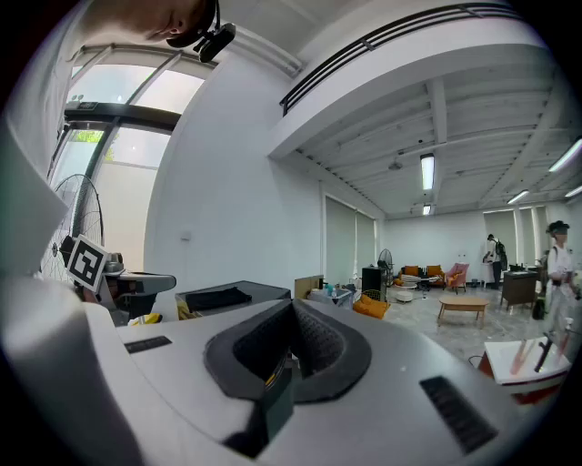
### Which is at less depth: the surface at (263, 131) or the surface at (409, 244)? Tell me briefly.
Closer: the surface at (263, 131)

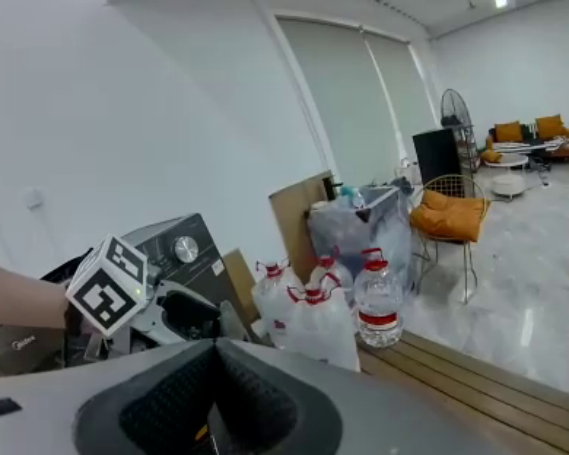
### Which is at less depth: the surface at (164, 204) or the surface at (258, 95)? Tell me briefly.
Closer: the surface at (164, 204)

